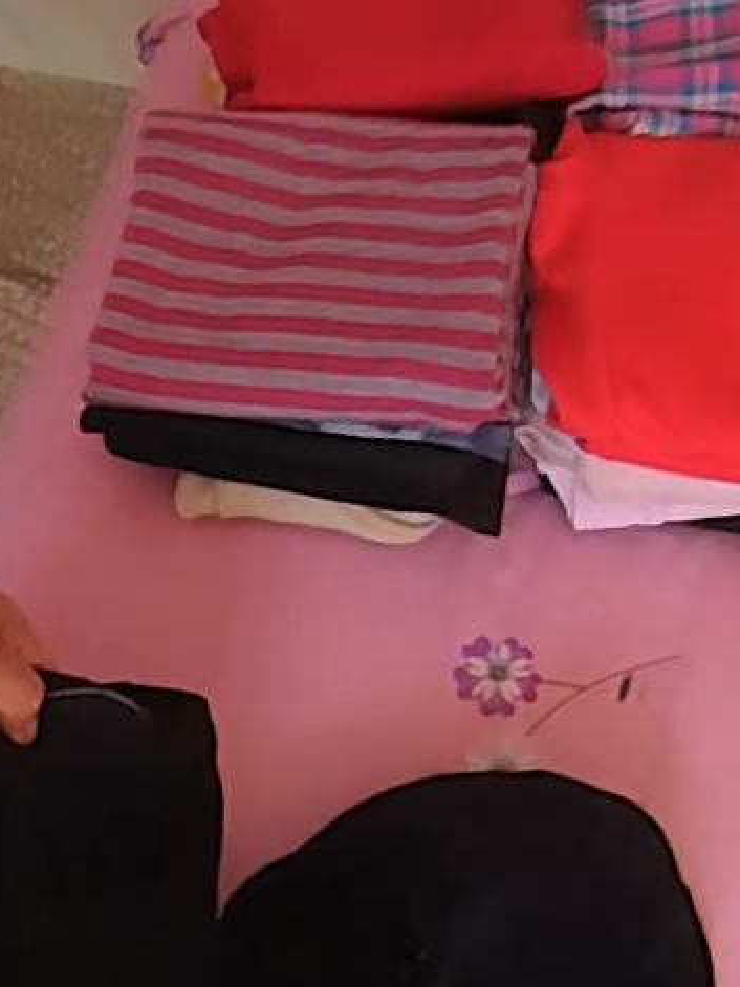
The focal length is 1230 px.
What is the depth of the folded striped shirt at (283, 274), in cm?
63.9
